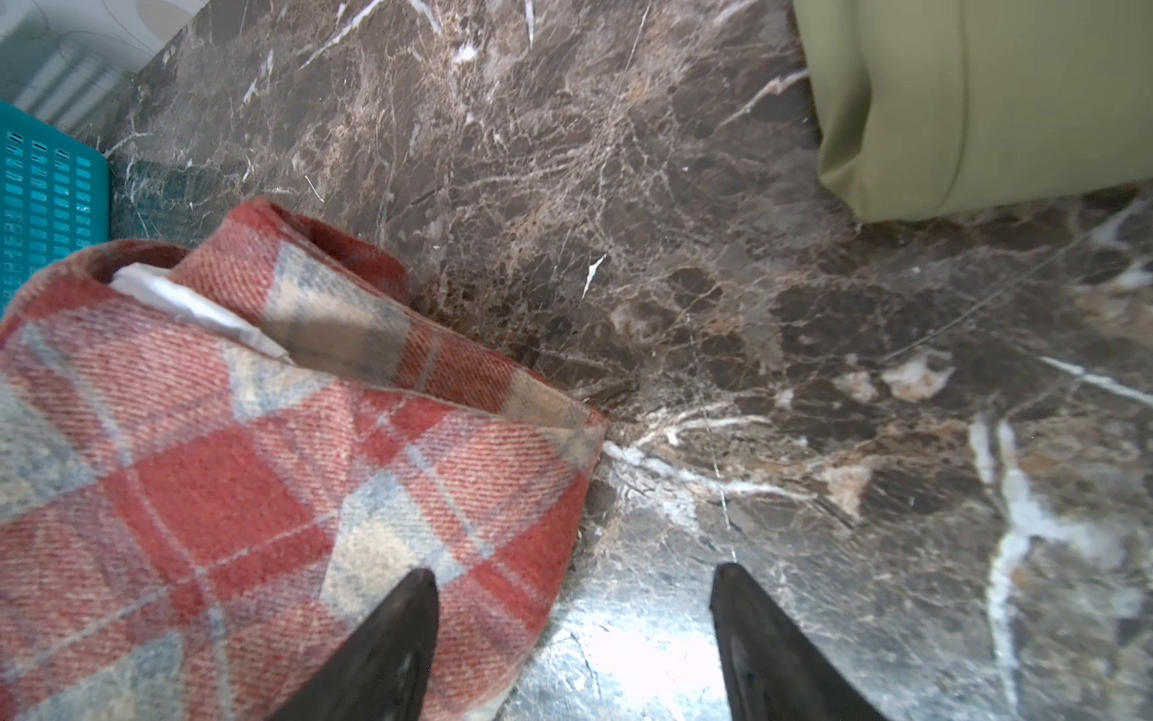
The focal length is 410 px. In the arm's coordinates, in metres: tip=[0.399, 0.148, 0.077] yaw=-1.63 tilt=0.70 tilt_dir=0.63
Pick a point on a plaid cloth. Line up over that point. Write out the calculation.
Plaid cloth: pixel (230, 491)
Where the gripper would land: (654, 511)
Offset right in the image ≈ -0.101 m
Offset up in the image ≈ 0.015 m
Image right, in the arm's axes = (cos(yaw), sin(yaw)) = (cos(-1.63), sin(-1.63)) = (-0.059, -0.998)
Image up, in the arm's axes = (-sin(yaw), cos(yaw)) = (0.998, -0.059)
Move = offset right * image right + offset up * image up = -0.101 * (-0.059, -0.998) + 0.015 * (0.998, -0.059) = (0.021, 0.100) m
Target = tip + move = (0.399, 0.148) + (0.021, 0.100) = (0.420, 0.248) m
Length of the move = sqrt(0.021^2 + 0.100^2) = 0.102 m
Lined up already (within 0.02 m)? 0.102 >= 0.02, so no
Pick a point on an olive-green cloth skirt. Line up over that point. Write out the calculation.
Olive-green cloth skirt: pixel (982, 103)
Where the gripper would land: (654, 511)
Offset right in the image ≈ 0.082 m
Offset up in the image ≈ 0.098 m
Image right, in the arm's axes = (cos(yaw), sin(yaw)) = (cos(-1.63), sin(-1.63)) = (-0.059, -0.998)
Image up, in the arm's axes = (-sin(yaw), cos(yaw)) = (0.998, -0.059)
Move = offset right * image right + offset up * image up = 0.082 * (-0.059, -0.998) + 0.098 * (0.998, -0.059) = (0.093, -0.088) m
Target = tip + move = (0.399, 0.148) + (0.093, -0.088) = (0.492, 0.060) m
Length of the move = sqrt(0.093^2 + (-0.088)^2) = 0.128 m
Lined up already (within 0.02 m)? 0.128 >= 0.02, so no
